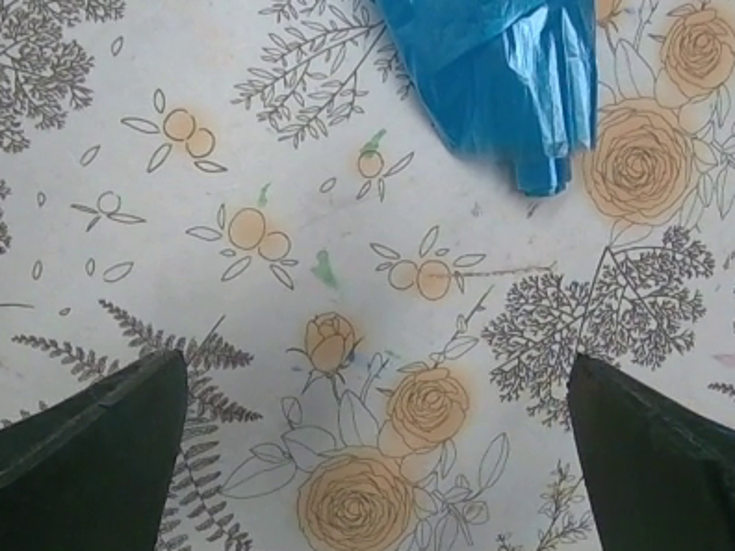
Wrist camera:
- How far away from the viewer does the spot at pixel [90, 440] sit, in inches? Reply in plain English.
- The spot at pixel [90, 440] has a depth from the camera of 4.1 inches.
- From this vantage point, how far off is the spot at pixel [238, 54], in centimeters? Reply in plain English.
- The spot at pixel [238, 54] appears at a camera distance of 21.9 centimeters.
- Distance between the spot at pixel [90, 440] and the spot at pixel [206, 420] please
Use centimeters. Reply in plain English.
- The spot at pixel [90, 440] and the spot at pixel [206, 420] are 13.2 centimeters apart.
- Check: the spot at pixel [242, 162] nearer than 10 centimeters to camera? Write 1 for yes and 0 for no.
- 0
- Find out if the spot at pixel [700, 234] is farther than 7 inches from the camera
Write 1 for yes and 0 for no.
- 1
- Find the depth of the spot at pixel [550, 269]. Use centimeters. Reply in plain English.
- The spot at pixel [550, 269] is at a depth of 23.9 centimeters.
